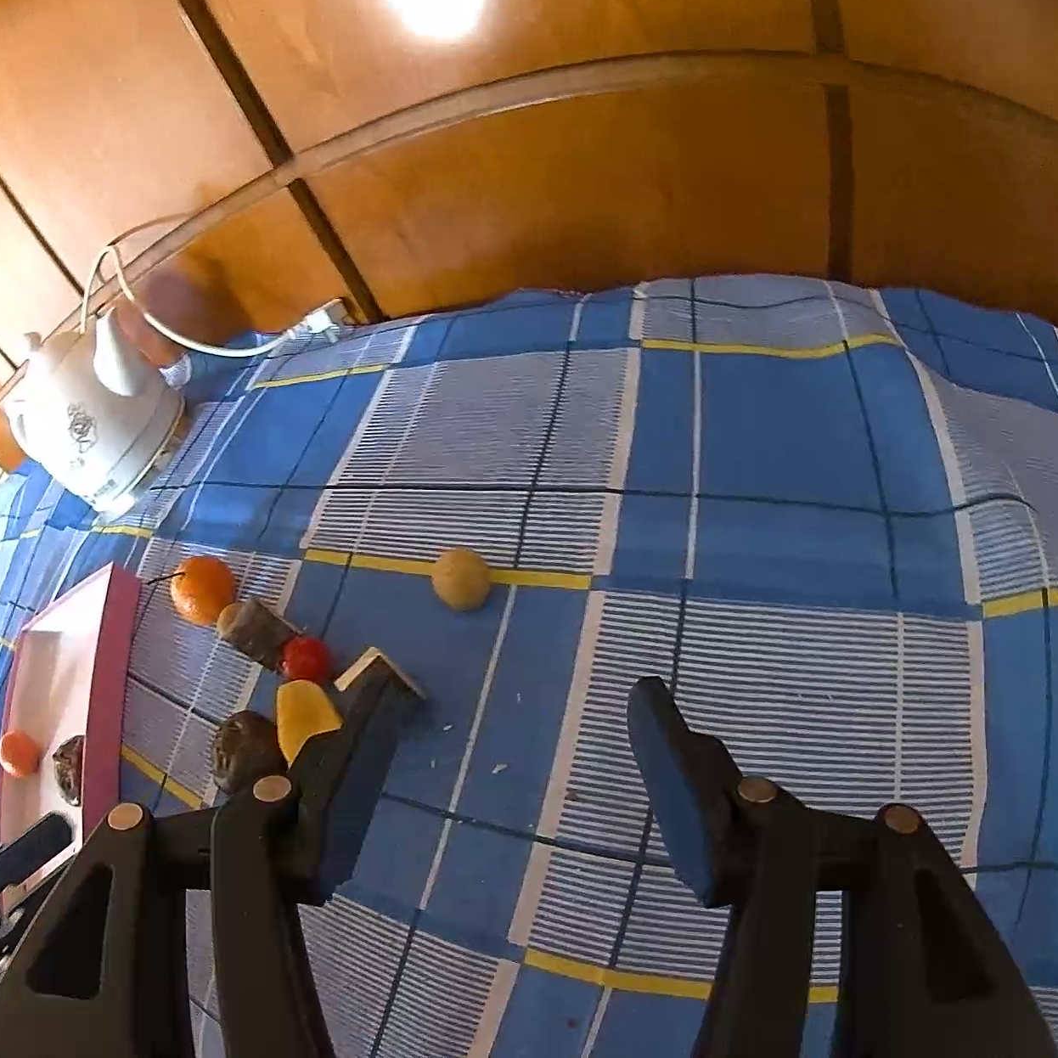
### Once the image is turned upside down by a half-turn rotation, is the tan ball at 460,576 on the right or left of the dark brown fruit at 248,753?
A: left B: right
A

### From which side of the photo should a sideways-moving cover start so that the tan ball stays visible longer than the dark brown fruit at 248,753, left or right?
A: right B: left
B

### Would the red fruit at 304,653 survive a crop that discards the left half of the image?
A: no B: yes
A

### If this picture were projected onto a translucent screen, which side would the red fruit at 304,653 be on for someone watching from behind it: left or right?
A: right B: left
A

